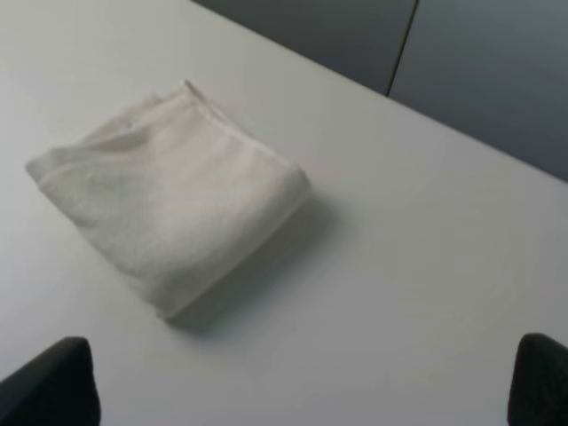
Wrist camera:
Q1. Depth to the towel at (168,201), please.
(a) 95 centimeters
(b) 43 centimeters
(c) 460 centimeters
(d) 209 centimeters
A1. b

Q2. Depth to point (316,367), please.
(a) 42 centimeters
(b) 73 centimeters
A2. a

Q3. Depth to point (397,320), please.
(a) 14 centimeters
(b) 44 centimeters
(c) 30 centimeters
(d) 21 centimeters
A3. b

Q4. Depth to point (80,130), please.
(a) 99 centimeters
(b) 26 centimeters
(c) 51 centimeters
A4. c

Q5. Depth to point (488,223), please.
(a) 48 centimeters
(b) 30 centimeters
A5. a

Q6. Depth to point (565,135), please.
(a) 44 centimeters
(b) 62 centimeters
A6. b

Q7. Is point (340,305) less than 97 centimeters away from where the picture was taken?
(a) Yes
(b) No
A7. a

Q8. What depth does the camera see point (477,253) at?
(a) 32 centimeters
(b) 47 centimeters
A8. b

